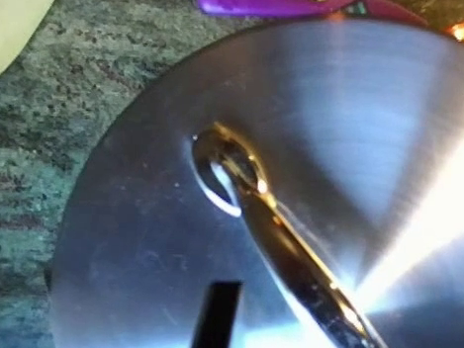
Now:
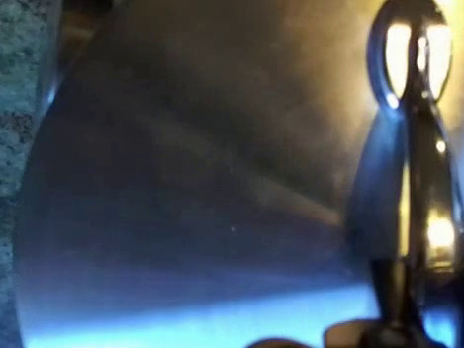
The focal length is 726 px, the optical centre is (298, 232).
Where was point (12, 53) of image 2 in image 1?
hidden
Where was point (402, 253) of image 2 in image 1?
moved
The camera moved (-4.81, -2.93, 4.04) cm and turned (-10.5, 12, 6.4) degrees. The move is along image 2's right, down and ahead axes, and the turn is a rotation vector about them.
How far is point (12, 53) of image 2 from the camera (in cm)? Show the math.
In image 1: hidden, so can't triangulate
Depth ≈ 46.2 cm
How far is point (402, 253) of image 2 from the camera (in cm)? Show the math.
In image 1: it moved, so can't triangulate
Depth ≈ 16.4 cm
